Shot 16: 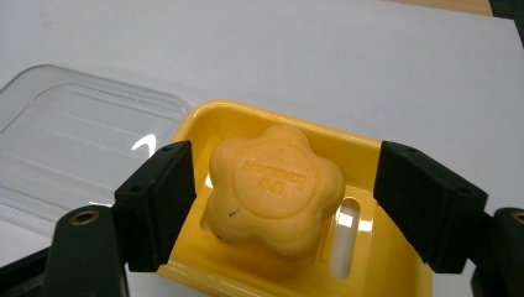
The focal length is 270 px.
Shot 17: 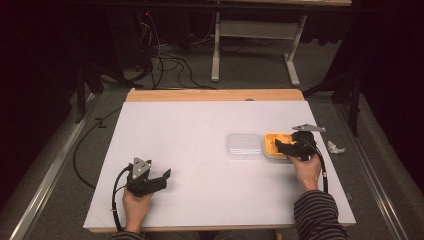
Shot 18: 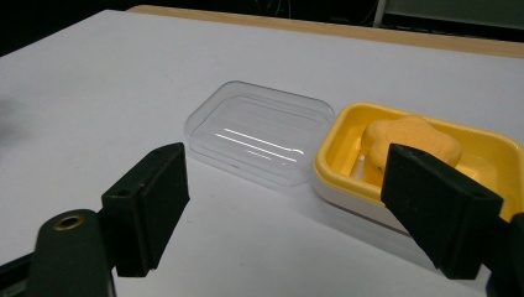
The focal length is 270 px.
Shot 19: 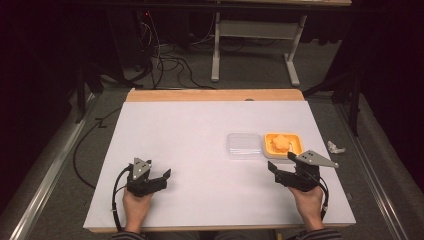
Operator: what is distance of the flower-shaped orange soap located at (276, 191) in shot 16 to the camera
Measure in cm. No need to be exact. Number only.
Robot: 11
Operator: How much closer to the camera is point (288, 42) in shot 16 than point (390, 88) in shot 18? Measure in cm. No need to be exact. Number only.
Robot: 7
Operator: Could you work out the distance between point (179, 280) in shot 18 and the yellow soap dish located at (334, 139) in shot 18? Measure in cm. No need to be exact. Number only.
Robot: 15
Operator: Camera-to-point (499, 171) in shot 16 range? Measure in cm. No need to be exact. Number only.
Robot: 17
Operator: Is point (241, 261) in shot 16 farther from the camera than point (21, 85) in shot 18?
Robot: no
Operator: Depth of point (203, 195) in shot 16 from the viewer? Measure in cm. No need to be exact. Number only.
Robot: 15
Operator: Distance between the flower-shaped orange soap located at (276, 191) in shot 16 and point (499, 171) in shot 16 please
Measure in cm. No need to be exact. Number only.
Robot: 16
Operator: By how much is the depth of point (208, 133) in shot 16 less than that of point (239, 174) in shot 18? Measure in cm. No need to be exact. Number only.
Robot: 8
